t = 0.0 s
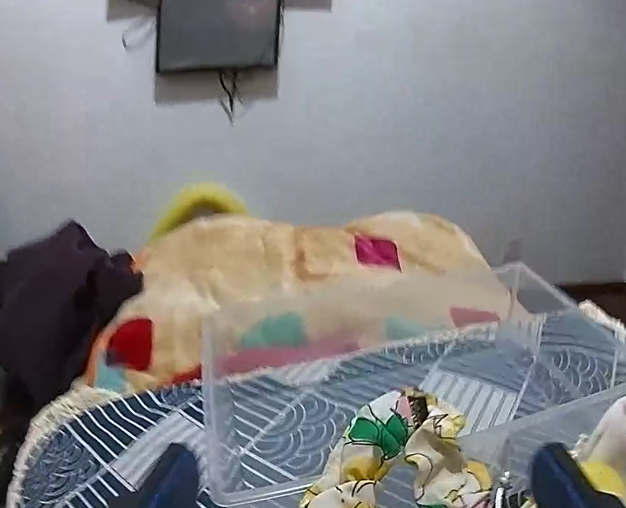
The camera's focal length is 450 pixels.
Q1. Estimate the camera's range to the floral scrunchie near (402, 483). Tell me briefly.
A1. 0.16 meters or so.

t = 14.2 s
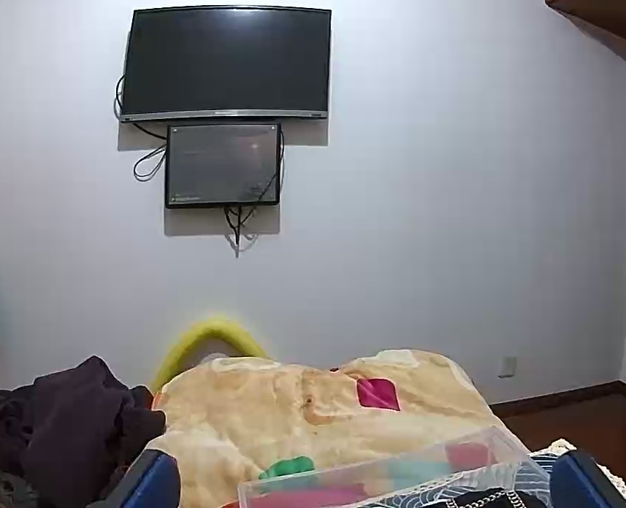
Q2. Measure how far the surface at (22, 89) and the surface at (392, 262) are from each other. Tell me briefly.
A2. ~1.64 meters

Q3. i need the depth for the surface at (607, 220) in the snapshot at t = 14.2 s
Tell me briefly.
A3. About 1.94 meters.

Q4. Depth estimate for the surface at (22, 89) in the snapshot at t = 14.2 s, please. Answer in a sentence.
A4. I'd estimate 1.39 meters.

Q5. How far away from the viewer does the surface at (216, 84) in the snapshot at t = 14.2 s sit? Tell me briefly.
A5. 1.48 meters from the camera.

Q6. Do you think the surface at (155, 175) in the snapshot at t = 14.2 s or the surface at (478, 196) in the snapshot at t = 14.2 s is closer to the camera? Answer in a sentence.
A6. It looks like the surface at (155, 175) in the snapshot at t = 14.2 s is nearer.

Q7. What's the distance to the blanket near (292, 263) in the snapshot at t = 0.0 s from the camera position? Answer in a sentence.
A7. I'd estimate 0.78 meters.

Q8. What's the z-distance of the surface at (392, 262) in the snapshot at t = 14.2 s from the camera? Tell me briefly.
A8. 1.73 meters from the camera.

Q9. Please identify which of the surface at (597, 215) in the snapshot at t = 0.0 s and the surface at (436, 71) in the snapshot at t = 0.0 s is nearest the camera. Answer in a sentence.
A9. The surface at (436, 71) in the snapshot at t = 0.0 s is closer to the camera.

